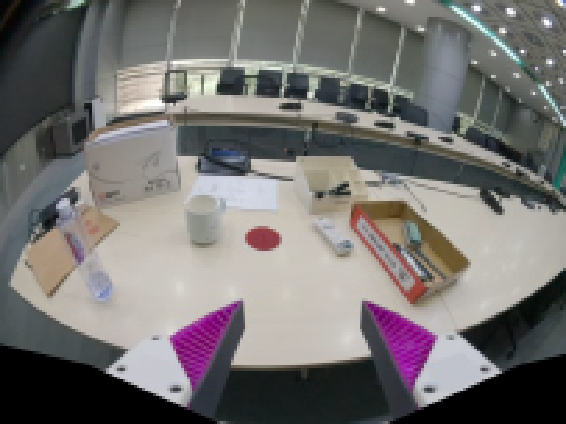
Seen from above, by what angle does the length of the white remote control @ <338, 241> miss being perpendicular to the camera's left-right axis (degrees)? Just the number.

34

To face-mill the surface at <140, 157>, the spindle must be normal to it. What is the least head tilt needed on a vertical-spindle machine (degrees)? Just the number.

89

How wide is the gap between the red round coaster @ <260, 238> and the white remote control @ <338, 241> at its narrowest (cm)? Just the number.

10.6

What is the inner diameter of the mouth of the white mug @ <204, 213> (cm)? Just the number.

7.4

